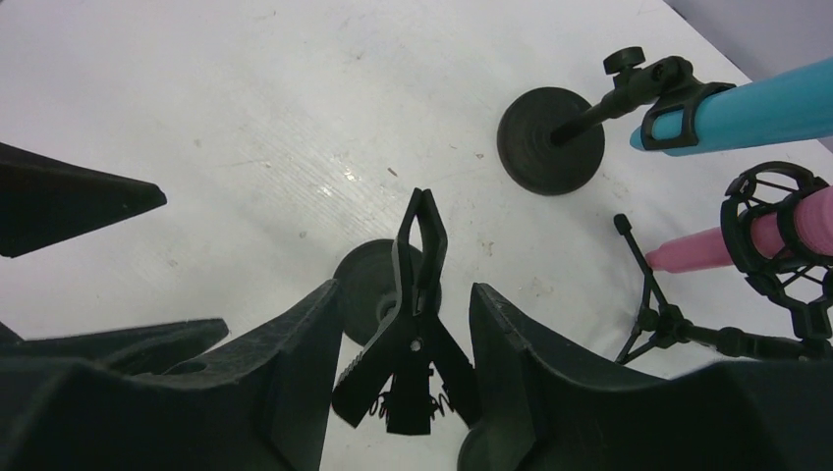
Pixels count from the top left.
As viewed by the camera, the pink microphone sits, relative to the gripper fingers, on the right.
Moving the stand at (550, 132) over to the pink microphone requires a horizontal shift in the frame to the right.
